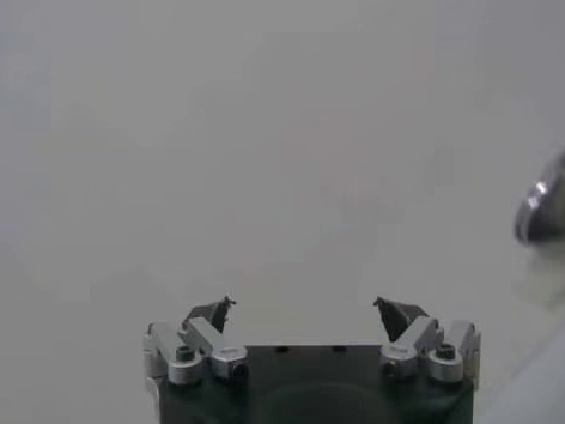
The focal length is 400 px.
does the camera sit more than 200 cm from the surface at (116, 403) No.
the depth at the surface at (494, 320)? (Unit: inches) 23.6
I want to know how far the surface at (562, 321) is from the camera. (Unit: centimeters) 60.6
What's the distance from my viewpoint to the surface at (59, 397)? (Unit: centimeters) 70.8
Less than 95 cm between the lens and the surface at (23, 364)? Yes.
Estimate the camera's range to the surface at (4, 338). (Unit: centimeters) 71.9
